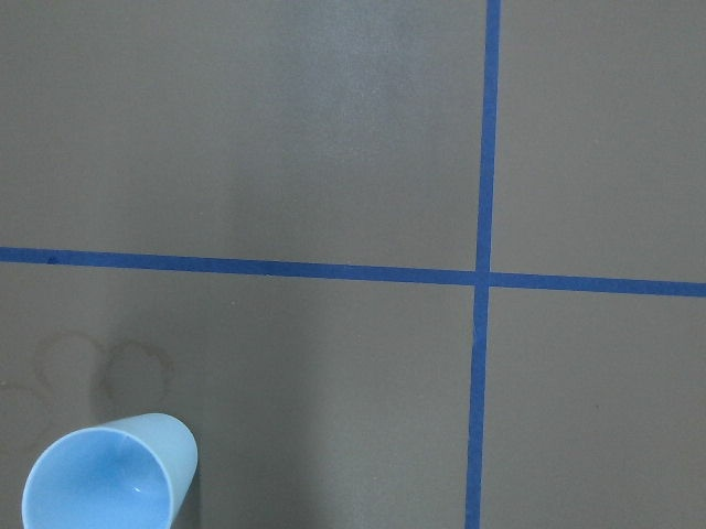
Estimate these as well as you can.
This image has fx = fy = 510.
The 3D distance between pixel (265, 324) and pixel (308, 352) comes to 3.5 cm.
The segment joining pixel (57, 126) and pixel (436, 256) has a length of 27.7 cm.
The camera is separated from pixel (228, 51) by 35.8 cm.
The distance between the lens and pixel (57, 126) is 35.1 cm.
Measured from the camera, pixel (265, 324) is 34.8 cm away.
